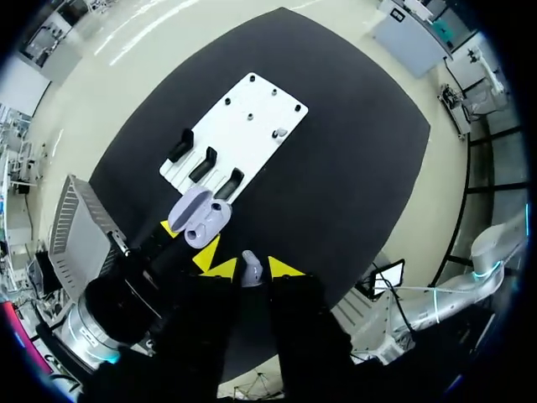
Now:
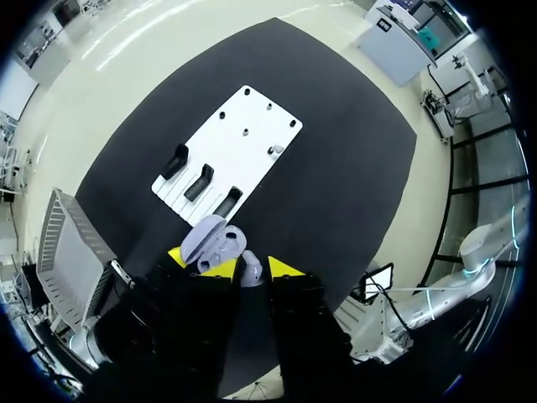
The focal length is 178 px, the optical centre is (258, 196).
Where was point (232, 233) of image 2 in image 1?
[217, 204]
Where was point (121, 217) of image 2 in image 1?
[130, 199]
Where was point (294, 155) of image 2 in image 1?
[300, 140]
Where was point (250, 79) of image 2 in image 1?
[255, 66]
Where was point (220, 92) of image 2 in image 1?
[226, 80]
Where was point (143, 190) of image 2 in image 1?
[152, 173]
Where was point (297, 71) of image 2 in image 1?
[304, 58]
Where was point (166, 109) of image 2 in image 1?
[174, 98]
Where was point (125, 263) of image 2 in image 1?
[132, 242]
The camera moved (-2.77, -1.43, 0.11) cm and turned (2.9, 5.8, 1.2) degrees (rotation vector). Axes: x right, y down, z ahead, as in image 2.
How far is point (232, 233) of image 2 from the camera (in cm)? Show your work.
Match in image 1: (217, 204)
Lens distortion: small
Without the rotation = (217, 204) rotated by (-2.9, -5.8, -1.2) degrees = (198, 215)
Shift in x = 198 − 232 = -34 px
Pixels from centre = 198 − 258 = -60 px
Depth = (focal length × move right − pixels from centre × move ahead) / shift = (178 × (-2.77) − (-60) × 0.11) / (-34) = (-493.06 − (-6.6)) / (-34) = -486.46 / (-34) = 14.3 cm
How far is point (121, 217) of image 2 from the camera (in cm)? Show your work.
Match in image 1: (130, 199)
Lens distortion: too large to triangulate
Depth by eye ≈ 28.4 cm
